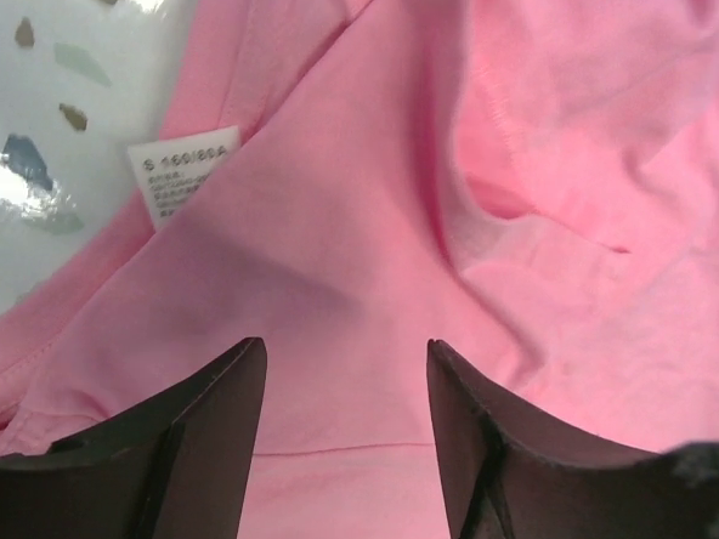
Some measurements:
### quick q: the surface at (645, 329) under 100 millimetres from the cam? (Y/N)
N

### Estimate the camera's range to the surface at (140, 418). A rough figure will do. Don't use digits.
eighty-six millimetres

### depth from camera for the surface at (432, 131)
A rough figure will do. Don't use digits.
one hundred sixty-seven millimetres

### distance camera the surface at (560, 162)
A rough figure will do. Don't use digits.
two hundred one millimetres

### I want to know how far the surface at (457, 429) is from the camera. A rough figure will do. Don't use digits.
one hundred one millimetres

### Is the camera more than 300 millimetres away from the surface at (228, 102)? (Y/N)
N

